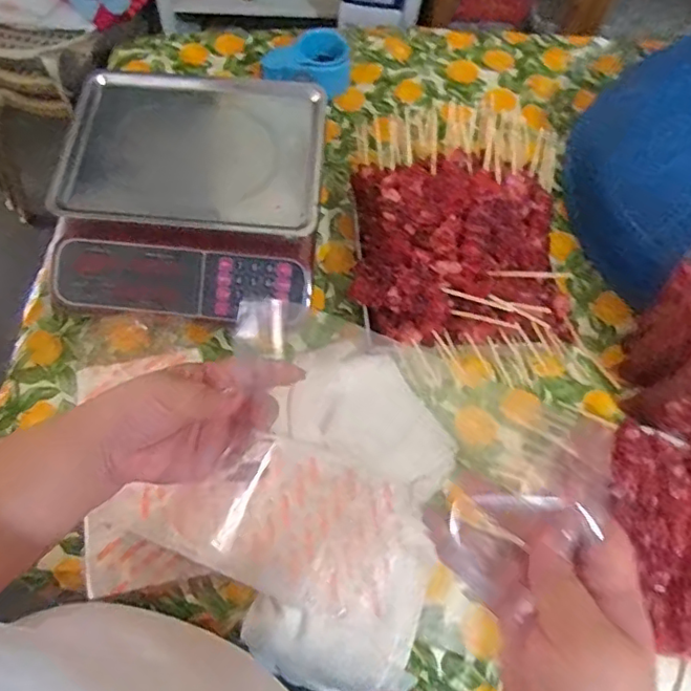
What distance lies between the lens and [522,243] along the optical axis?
2.331ft

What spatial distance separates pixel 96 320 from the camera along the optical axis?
2.345 ft

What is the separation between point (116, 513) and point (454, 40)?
2.800 ft

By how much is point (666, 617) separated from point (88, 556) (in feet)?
1.91

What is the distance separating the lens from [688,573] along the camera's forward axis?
2.223 feet

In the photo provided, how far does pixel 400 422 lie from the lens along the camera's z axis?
2.380ft

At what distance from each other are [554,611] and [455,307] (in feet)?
1.29

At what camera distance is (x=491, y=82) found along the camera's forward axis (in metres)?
0.94

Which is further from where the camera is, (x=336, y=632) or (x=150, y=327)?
(x=150, y=327)

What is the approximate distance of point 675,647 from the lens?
65.6cm

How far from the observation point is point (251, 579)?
63.8cm

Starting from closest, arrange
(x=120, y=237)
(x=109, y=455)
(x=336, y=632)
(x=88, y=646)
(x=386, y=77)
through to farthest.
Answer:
(x=88, y=646) → (x=109, y=455) → (x=336, y=632) → (x=120, y=237) → (x=386, y=77)

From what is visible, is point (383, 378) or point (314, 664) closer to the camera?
point (314, 664)

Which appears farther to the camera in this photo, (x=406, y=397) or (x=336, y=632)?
(x=406, y=397)

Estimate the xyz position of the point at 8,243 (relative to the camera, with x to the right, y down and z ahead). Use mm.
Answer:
(-948, -285, 1556)

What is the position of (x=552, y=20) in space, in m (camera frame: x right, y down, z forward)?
(0.392, -0.629, 1.161)

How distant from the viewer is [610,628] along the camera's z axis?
32.2 centimetres

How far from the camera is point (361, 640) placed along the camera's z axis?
2.006 ft

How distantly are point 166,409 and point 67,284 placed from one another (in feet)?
1.29

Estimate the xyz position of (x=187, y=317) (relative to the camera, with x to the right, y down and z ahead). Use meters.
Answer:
(-0.198, -0.036, 0.722)

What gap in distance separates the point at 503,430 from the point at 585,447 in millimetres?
83

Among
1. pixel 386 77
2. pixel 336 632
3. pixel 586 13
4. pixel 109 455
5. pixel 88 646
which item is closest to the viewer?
pixel 88 646

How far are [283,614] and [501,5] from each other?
1.11 metres
